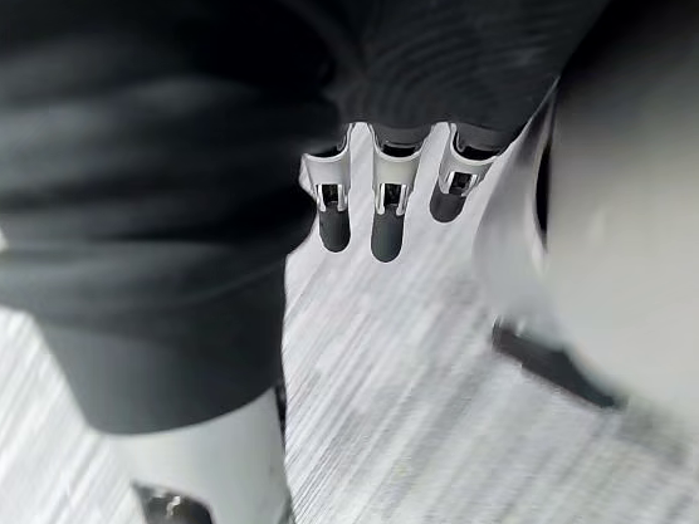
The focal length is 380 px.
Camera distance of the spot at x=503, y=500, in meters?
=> around 0.51m
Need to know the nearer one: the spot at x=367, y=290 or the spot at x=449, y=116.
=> the spot at x=449, y=116
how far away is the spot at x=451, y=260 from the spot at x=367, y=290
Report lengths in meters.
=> around 0.16m
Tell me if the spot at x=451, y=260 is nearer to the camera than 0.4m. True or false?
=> false
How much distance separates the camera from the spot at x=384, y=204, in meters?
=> around 0.15m
